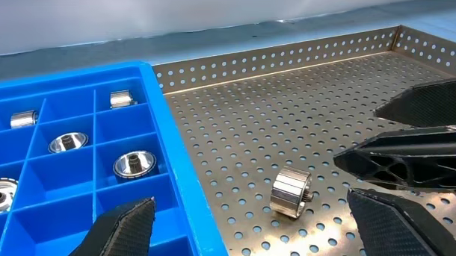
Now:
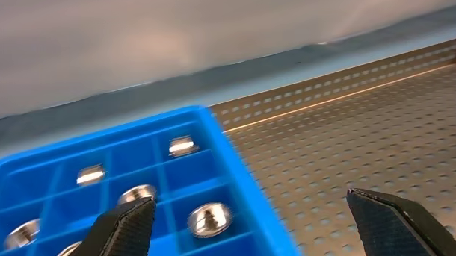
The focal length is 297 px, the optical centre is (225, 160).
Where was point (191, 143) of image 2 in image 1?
[129, 98]
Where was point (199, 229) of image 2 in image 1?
[122, 171]
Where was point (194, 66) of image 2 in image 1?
[150, 29]
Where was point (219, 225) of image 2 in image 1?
[142, 168]
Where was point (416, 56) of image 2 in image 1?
[357, 39]
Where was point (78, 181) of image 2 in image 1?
[10, 125]
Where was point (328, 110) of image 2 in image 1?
[271, 81]
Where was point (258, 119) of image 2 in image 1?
[203, 83]
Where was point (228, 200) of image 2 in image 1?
[156, 150]
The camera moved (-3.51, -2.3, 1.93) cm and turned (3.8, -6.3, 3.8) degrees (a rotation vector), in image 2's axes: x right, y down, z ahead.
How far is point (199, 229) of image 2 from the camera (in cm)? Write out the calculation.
In image 1: (122, 171)
Lens distortion: small
Corrected for the turn = (122, 171) rotated by (-3.8, 6.3, -3.8) degrees = (158, 196)
Parallax in x = 158 - 199 = -41 px
Pixels from centre = 158 - 225 = -67 px
Depth = (focal length × move right - pixels from centre × move ahead) / parallax = (297 × (-3.51) - (-67) × 1.93) / (-41) = (-1042.47 - (-129.31)) / (-41) = -913.16 / (-41) = 22.3 cm
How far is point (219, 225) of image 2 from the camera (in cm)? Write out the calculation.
In image 1: (142, 168)
Lens distortion: small
Corrected for the turn = (142, 168) rotated by (-3.8, 6.3, -3.8) degrees = (177, 192)
Parallax in x = 177 - 219 = -42 px
Pixels from centre = 177 - 225 = -48 px
Depth = (focal length × move right - pixels from centre × move ahead) / parallax = (297 × (-3.51) - (-48) × 1.93) / (-42) = (-1042.47 - (-92.64)) / (-42) = -949.83 / (-42) = 22.6 cm
